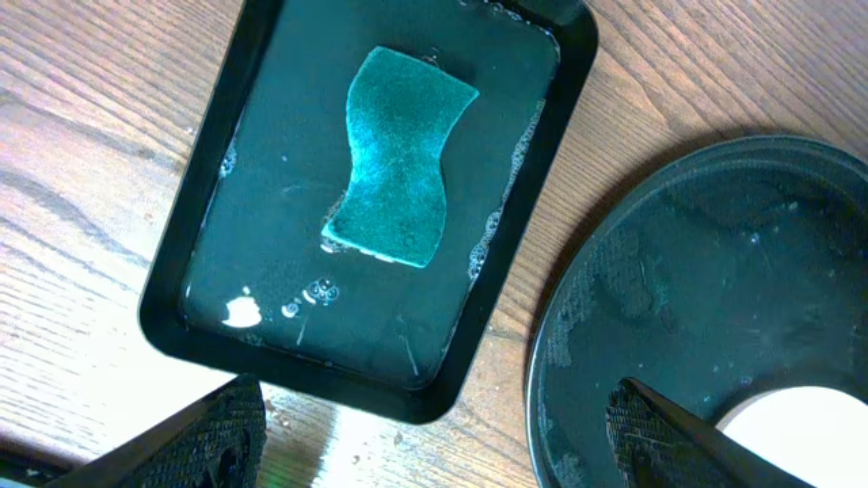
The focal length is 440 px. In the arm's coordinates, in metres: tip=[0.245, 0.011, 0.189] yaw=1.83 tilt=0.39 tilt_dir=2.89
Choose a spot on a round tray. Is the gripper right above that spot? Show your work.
Round tray: pixel (705, 271)
Going straight down, the gripper lands at: (375, 261)
Error right in the image ~ 0.246 m
Error up in the image ~ -0.012 m
Image right, in the arm's axes = (cos(yaw), sin(yaw)) = (cos(1.83), sin(1.83)) = (-0.256, 0.967)
Image up, in the arm's axes = (-sin(yaw), cos(yaw)) = (-0.967, -0.256)
Move = error right * image right + error up * image up = 0.246 * (-0.256, 0.967) + (-0.012) * (-0.967, -0.256) = (-0.051, 0.241) m
New position = tip + move = (0.245, 0.011) + (-0.051, 0.241) = (0.194, 0.252) m
Length of the move = sqrt((-0.051)**2 + 0.241**2) = 0.246 m
Lined up (within 0.02 m)? 0.246 >= 0.02, so no
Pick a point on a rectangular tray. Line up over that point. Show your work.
Rectangular tray: pixel (178, 283)
Going straight down, the gripper lands at: (375, 261)
Error right in the image ~ -0.118 m
Error up in the image ~ -0.011 m
Image right, in the arm's axes = (cos(yaw), sin(yaw)) = (cos(1.83), sin(1.83)) = (-0.256, 0.967)
Image up, in the arm's axes = (-sin(yaw), cos(yaw)) = (-0.967, -0.256)
Move = error right * image right + error up * image up = -0.118 * (-0.256, 0.967) + (-0.011) * (-0.967, -0.256) = (0.041, -0.111) m
New position = tip + move = (0.245, 0.011) + (0.041, -0.111) = (0.286, -0.100) m
Length of the move = sqrt(0.041**2 + (-0.111)**2) = 0.118 m
Lined up before the move (within 0.02 m)? 0.118 >= 0.02, so no
